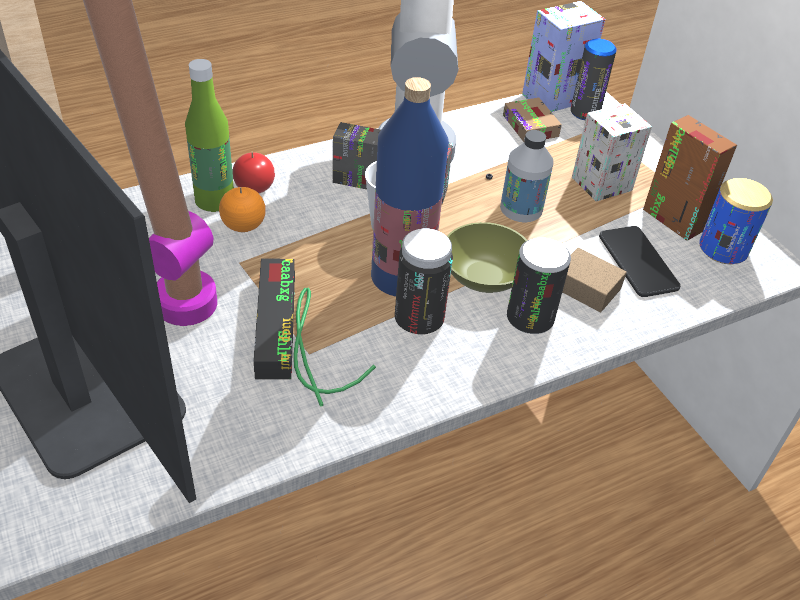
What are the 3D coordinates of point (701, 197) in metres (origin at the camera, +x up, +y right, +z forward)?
(0.149, 0.439, 1.314)

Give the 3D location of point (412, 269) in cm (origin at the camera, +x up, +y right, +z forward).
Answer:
(3.8, 1.6, 111.9)

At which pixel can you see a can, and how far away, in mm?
(593, 77), 1523 mm

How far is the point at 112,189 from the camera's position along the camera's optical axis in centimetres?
63.3

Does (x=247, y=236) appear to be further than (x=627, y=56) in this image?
No

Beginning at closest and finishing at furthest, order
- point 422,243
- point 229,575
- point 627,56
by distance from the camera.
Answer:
1. point 422,243
2. point 229,575
3. point 627,56

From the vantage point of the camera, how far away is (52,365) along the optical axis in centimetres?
103.6

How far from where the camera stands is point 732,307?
50.22 inches

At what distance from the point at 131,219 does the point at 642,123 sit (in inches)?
37.60

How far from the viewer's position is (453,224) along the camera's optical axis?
136.6 centimetres

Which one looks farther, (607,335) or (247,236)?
(247,236)

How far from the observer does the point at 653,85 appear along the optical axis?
5.694 ft

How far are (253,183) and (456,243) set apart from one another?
0.320m

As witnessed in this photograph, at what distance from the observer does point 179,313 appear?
1.166m

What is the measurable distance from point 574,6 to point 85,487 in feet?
3.595

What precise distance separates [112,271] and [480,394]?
54.8cm

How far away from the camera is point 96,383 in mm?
1100

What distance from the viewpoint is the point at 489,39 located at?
305.0cm
